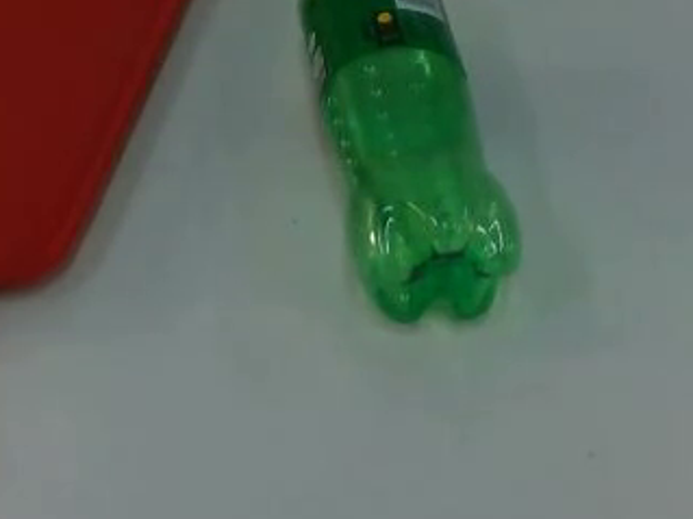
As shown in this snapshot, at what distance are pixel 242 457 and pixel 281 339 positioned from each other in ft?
0.175

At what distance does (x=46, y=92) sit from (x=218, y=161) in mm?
87

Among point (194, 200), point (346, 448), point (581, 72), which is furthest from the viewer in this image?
point (581, 72)

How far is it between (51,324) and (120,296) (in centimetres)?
2.8

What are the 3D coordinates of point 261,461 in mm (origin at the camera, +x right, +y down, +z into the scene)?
(-29, 70, 456)

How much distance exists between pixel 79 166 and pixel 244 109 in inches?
3.01

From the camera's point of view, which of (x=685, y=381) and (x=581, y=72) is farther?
(x=581, y=72)

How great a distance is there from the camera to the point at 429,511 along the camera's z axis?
441mm

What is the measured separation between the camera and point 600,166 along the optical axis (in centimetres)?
55.0

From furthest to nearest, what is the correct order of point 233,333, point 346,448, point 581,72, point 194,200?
point 581,72, point 194,200, point 233,333, point 346,448

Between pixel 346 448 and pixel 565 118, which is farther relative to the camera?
pixel 565 118

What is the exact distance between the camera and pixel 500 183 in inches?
21.42

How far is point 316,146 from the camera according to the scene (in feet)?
1.837

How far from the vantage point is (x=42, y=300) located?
0.505 meters

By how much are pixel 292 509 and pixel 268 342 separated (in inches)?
2.86

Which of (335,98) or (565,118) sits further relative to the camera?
(565,118)

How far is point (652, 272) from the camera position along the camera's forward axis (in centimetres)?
51.1

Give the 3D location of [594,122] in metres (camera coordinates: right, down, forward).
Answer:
(0.105, -0.058, 0.567)

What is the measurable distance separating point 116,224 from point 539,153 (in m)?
0.177

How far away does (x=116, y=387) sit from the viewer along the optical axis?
47.7 cm

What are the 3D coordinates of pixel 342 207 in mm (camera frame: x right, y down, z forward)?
(-2, -21, 536)

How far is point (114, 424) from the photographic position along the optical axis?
46.6 cm

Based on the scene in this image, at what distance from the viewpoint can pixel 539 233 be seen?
52.5 centimetres
